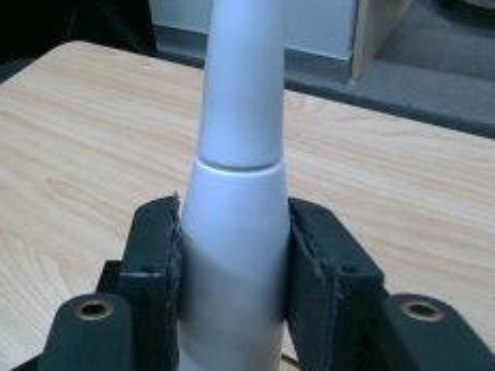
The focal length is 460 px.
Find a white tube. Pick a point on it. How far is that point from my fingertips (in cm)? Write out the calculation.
Where the fingertips would meet: at (225, 242), depth ~ 11.2 cm
White tube: at (235, 218), depth ~ 8.6 cm
Forward = object depth - fingertip depth = 8.6 - 11.2 = -2.6 cm
Right of the fingertips ~ 0.0 cm
Down from the fingertips ~ -0.6 cm
Distance = sqrt(forward**2 + right**2 + down**2) = sqrt((-2.6)**2 + 0.0**2 + (-0.6)**2) = 2.7 cm
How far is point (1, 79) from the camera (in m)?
1.495
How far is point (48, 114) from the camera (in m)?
0.424
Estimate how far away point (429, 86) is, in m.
1.315
